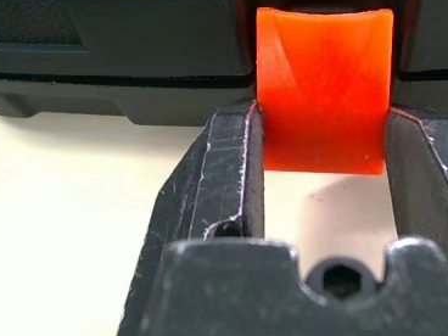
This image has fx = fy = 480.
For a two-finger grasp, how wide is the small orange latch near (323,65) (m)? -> 0.027 metres
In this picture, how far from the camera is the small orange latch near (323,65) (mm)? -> 97 millimetres
